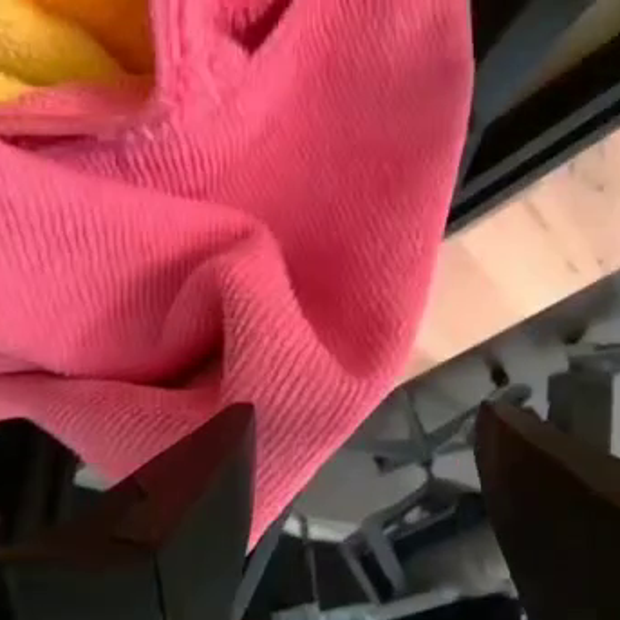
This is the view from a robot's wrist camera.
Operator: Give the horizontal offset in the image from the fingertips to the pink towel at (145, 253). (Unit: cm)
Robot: 5.1 centimeters to the left
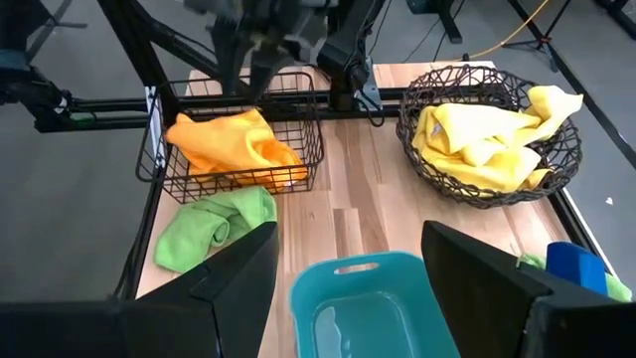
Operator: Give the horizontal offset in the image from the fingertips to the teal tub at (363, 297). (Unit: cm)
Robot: 4.7 centimeters to the right
